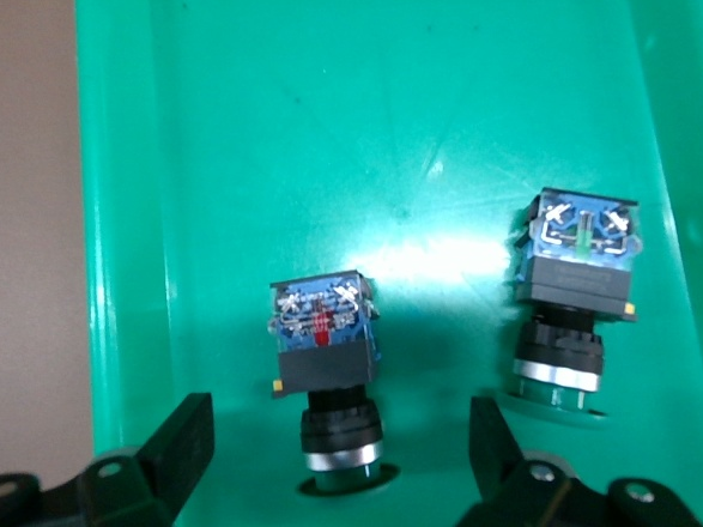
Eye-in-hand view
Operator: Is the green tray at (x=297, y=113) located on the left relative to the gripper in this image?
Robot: Yes.
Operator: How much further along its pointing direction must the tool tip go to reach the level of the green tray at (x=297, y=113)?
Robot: 5.3 cm.
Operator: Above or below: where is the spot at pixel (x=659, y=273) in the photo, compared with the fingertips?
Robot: Above.
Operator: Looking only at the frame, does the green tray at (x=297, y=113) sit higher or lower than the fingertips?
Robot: Higher.
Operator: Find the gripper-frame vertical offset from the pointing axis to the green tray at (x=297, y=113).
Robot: Up 11.1 cm.
